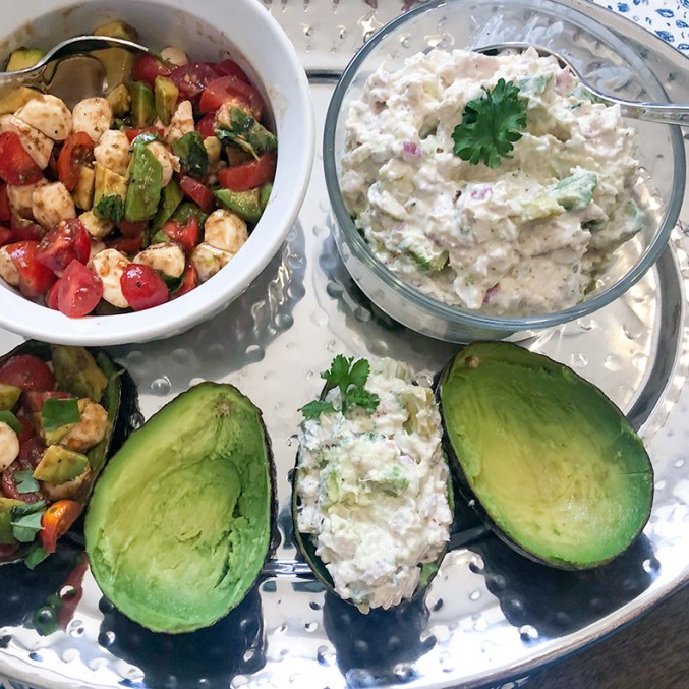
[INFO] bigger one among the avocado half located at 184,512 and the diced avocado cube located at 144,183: avocado half
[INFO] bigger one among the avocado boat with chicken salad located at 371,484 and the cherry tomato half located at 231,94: avocado boat with chicken salad
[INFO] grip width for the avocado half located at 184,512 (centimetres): 7.3
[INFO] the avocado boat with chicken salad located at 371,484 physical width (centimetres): 6.0
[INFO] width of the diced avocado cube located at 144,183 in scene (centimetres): 1.4
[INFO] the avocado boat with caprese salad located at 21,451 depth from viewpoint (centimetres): 48.0
